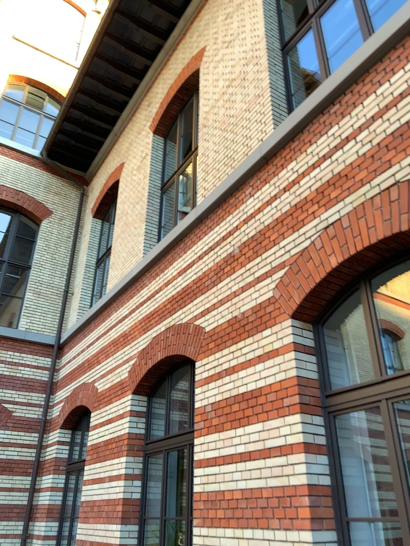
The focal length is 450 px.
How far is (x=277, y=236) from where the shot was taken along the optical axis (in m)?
4.37

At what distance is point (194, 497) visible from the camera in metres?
4.39

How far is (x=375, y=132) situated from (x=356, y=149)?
20cm

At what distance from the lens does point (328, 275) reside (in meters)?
3.60

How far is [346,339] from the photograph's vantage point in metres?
4.08

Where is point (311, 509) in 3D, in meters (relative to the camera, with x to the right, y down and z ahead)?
(0.76, 1.72, 3.20)

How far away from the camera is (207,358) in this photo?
4.82m

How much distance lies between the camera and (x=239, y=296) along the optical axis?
15.3 ft

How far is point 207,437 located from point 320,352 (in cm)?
153

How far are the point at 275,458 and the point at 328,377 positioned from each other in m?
0.79

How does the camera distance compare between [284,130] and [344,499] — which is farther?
[284,130]

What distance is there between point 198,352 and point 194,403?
540mm

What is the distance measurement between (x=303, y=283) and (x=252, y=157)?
1.71 m

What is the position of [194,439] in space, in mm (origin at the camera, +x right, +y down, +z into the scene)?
(-100, 1750, 4598)

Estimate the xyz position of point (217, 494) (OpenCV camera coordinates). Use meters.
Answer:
(0.12, 2.05, 4.07)

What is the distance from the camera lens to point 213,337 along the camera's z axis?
486 cm

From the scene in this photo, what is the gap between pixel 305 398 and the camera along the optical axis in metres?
3.59

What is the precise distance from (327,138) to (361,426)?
8.14 feet

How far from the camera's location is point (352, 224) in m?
3.58
